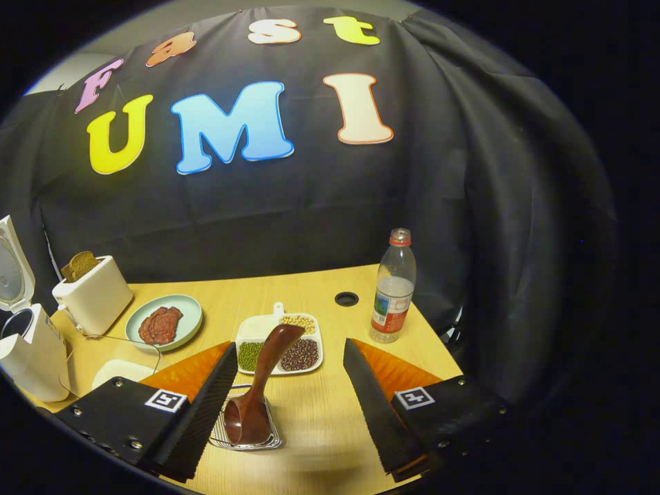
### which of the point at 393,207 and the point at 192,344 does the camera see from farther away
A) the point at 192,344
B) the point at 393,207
B

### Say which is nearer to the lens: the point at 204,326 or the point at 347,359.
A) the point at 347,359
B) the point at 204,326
A

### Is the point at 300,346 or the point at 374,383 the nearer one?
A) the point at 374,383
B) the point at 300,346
A

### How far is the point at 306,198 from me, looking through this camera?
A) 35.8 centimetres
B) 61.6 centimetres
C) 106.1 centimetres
B

